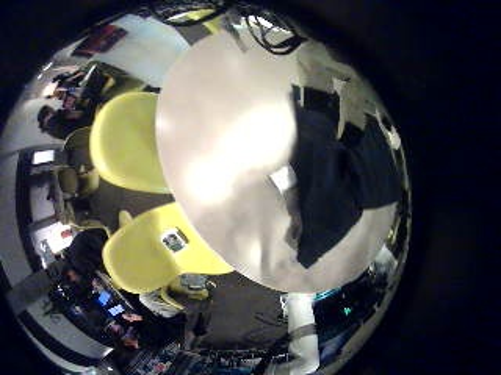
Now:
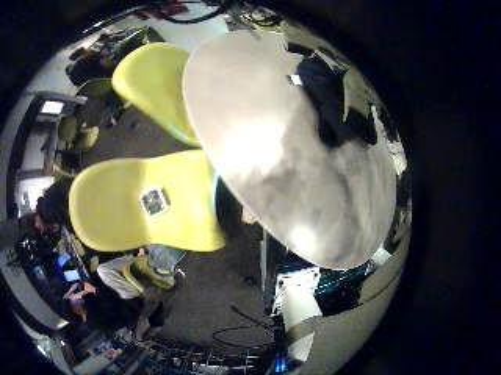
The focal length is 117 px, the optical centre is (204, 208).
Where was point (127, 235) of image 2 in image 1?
[160, 274]
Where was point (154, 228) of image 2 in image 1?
[180, 262]
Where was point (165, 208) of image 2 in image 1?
[185, 246]
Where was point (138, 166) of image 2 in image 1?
[153, 218]
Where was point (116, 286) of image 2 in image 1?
[159, 309]
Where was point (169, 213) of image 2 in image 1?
[189, 248]
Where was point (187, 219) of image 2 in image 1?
[205, 251]
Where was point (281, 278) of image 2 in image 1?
[283, 298]
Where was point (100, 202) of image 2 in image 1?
[132, 257]
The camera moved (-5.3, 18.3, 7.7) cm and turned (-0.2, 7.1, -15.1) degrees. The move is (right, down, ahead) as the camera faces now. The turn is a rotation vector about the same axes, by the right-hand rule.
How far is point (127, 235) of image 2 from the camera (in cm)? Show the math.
In image 1: (160, 274)
Lens distortion: too large to triangulate
Depth ≈ 54.2 cm
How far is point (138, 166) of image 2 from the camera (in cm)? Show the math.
In image 1: (153, 218)
Lens distortion: too large to triangulate
Depth ≈ 55.5 cm
